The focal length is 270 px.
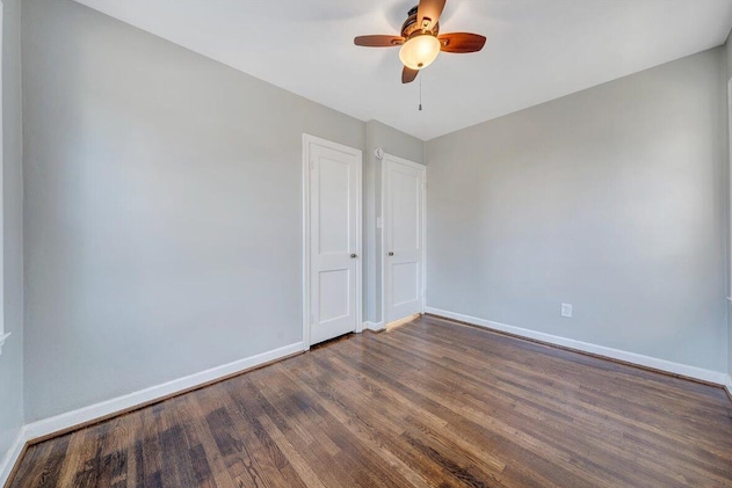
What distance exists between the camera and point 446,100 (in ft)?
9.03

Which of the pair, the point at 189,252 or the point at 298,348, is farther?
the point at 298,348

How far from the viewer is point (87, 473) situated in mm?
1302

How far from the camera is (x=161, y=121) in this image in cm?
189

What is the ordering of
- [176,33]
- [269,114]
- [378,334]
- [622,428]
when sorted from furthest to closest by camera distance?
1. [378,334]
2. [269,114]
3. [176,33]
4. [622,428]

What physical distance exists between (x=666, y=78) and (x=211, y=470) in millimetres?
4135

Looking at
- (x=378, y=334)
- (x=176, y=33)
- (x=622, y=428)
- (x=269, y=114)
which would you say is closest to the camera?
(x=622, y=428)

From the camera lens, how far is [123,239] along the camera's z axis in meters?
1.75

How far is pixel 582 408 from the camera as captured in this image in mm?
1761

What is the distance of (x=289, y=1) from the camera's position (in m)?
1.62

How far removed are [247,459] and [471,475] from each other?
3.68 feet

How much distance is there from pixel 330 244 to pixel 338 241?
11cm

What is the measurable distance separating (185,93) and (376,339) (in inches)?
111

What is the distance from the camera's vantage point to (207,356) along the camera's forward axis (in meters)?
2.10

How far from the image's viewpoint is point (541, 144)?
2837mm

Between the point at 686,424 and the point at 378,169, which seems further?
the point at 378,169

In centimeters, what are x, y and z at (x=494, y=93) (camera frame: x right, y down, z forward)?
(126, -148, 261)

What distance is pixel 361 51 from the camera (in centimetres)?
203

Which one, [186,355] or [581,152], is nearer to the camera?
[186,355]

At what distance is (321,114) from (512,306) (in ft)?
9.89

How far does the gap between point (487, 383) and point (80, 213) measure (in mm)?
2990

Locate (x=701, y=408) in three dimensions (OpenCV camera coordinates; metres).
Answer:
(2.19, 1.08, 1.74)

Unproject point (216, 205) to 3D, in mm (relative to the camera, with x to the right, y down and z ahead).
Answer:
(-1189, -305, 2126)
